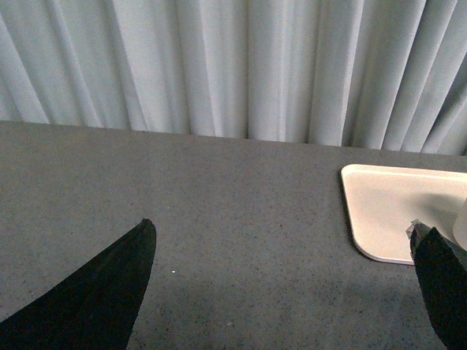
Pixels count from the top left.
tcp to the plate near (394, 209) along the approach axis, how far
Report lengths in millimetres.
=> 308
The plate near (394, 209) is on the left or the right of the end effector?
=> right
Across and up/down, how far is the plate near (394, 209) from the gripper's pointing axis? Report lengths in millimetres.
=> 212 to the right / 232 down
